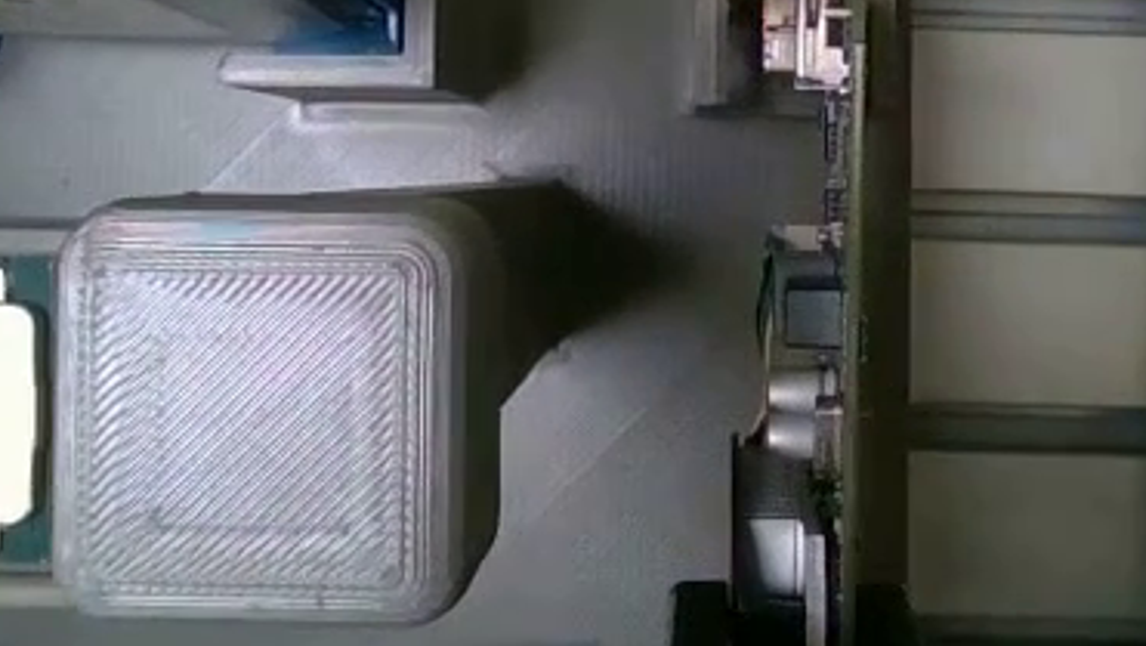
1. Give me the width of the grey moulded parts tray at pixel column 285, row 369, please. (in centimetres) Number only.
2.8
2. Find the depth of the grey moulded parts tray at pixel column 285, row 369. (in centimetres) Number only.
7.7
